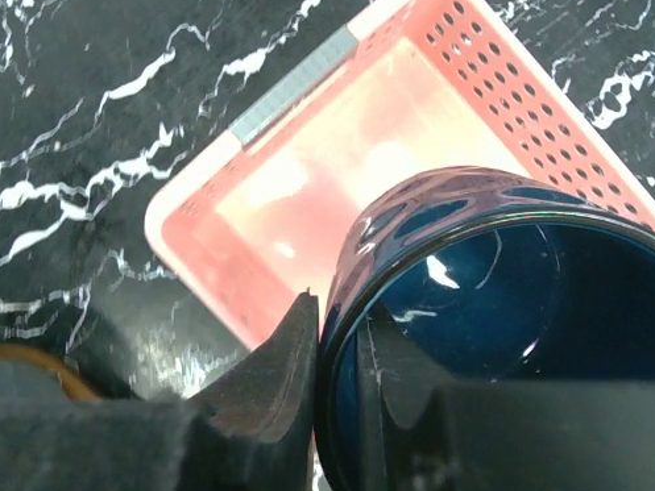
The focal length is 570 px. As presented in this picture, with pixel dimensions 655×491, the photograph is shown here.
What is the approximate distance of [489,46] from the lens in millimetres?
307

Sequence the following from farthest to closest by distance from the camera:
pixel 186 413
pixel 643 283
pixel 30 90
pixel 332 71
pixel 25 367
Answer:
1. pixel 30 90
2. pixel 25 367
3. pixel 332 71
4. pixel 643 283
5. pixel 186 413

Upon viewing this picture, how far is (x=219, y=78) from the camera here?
0.361 m

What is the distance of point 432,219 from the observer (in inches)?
4.75

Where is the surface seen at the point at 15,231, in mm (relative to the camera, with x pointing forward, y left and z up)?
(350, 189, 9)

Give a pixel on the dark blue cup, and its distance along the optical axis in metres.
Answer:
[539, 287], 0.187 metres

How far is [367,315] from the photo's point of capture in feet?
0.389

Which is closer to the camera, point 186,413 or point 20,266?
point 186,413

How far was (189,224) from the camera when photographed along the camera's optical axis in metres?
0.328

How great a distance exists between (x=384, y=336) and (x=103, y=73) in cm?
31.4

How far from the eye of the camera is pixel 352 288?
116 millimetres

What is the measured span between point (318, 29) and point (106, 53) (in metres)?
0.133

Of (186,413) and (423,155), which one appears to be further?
(423,155)

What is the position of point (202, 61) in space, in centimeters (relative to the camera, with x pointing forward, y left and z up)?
(35.9, 7.9, 11.7)

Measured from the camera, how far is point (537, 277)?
18.8cm

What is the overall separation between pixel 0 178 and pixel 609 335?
1.124ft

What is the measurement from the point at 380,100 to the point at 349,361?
280 mm

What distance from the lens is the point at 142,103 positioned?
1.168ft

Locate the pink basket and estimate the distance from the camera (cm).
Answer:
(526, 79), 30.5 cm
